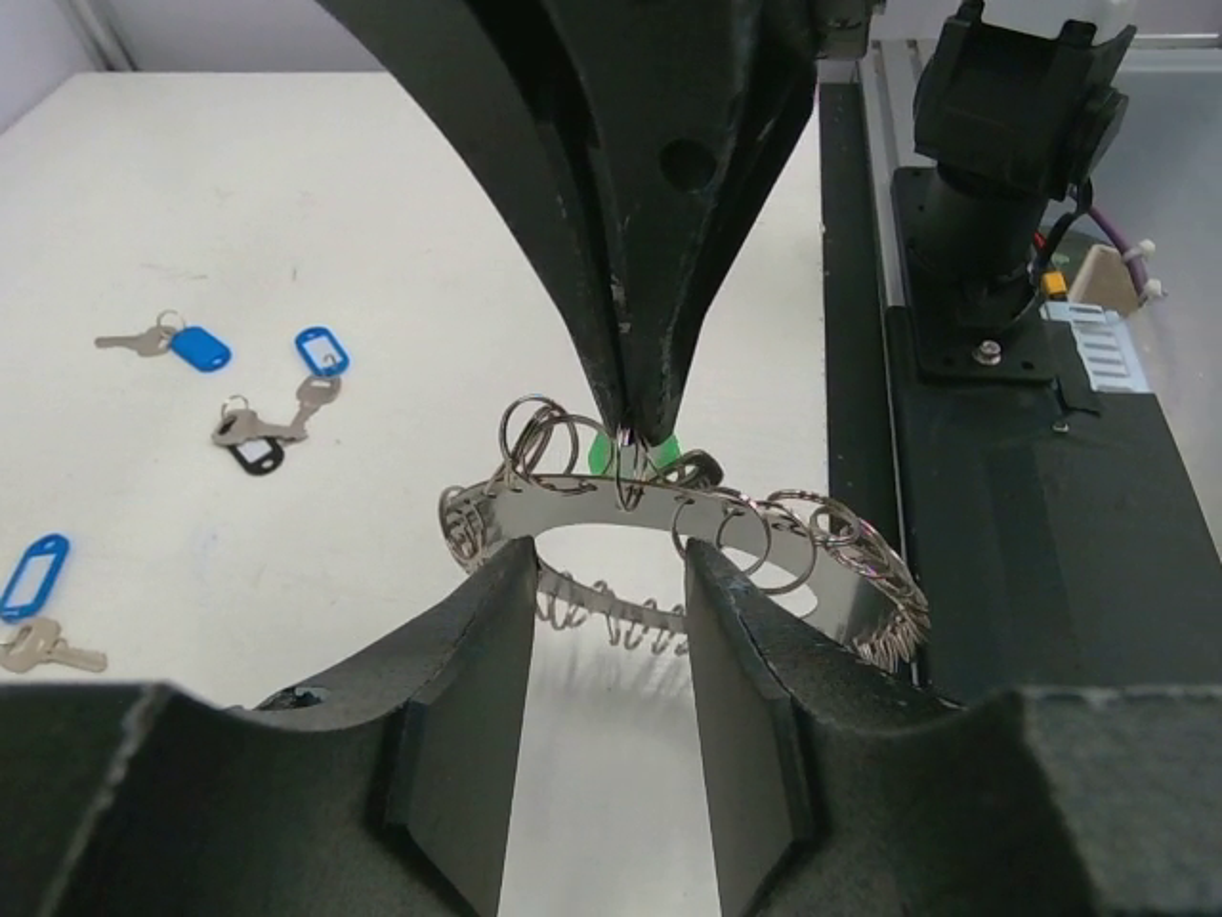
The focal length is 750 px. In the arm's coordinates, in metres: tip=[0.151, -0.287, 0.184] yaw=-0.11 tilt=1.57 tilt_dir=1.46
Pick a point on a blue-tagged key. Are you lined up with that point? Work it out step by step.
Blue-tagged key: pixel (31, 583)
Going straight down, the gripper lands at: (641, 802)
Error right in the image: about -0.294 m
Error up in the image: about 0.101 m
Image right, in the arm's axes = (cos(yaw), sin(yaw)) = (cos(-0.11), sin(-0.11)) = (0.994, -0.110)
Image up, in the arm's axes = (-sin(yaw), cos(yaw)) = (0.110, 0.994)
Move = error right * image right + error up * image up = -0.294 * (0.994, -0.110) + 0.101 * (0.110, 0.994) = (-0.281, 0.133) m
Target = tip + move = (0.151, -0.287) + (-0.281, 0.133) = (-0.130, -0.154) m
Length of the move = sqrt((-0.281)^2 + 0.133^2) = 0.311 m
Lined up (within 0.02 m)? 0.311 >= 0.02, so no
